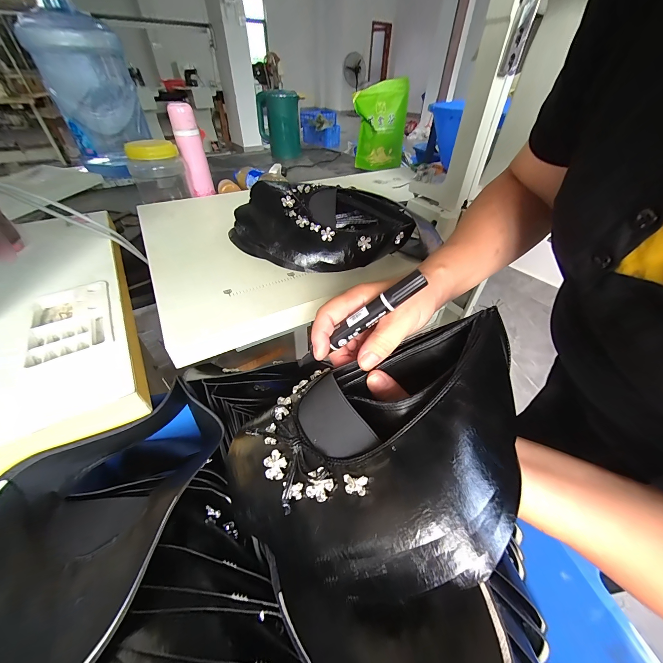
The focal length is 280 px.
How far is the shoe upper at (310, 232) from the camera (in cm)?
45.5
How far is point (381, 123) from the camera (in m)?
1.048
